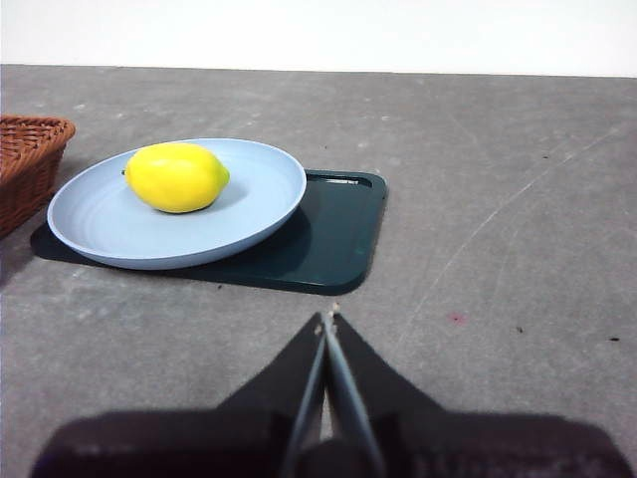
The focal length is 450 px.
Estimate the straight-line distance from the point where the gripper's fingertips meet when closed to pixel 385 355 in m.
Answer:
0.144

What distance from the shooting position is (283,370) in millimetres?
93

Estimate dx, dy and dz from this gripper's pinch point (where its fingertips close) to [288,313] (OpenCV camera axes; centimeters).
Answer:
(-2.6, 1.9, 16.6)

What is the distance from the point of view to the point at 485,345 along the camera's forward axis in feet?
0.858

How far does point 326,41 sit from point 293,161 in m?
0.398

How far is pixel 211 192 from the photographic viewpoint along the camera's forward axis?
358 mm

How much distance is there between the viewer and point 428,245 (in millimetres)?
342

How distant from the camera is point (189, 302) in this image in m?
0.301

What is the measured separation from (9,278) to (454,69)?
63.1 cm

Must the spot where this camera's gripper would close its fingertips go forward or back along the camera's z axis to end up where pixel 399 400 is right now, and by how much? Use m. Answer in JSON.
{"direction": "back", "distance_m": 0.041}

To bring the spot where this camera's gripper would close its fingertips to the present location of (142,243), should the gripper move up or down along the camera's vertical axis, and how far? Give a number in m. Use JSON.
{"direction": "up", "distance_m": 0.025}

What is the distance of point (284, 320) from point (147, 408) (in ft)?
0.296

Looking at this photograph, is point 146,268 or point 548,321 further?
point 146,268

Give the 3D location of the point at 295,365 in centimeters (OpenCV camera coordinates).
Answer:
(-0.7, 2.7, 9.5)

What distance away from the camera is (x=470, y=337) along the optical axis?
26.7 centimetres

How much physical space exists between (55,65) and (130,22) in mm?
189

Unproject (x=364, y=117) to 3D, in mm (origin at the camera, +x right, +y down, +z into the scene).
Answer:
(48, -152, 563)

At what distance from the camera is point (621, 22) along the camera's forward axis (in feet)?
2.013

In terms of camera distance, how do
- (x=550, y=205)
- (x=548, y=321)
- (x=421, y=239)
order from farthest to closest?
(x=550, y=205) → (x=421, y=239) → (x=548, y=321)

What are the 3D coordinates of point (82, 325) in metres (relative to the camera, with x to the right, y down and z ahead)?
(-0.155, 0.056, 0.286)

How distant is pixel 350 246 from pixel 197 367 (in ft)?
0.455

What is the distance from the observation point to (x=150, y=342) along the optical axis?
27.3 centimetres

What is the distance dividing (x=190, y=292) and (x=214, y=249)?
0.131ft

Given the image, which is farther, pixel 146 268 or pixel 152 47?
pixel 152 47

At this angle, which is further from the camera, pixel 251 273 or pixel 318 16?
pixel 318 16

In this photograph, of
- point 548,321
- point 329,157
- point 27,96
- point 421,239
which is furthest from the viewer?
point 27,96

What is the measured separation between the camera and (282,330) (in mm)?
278
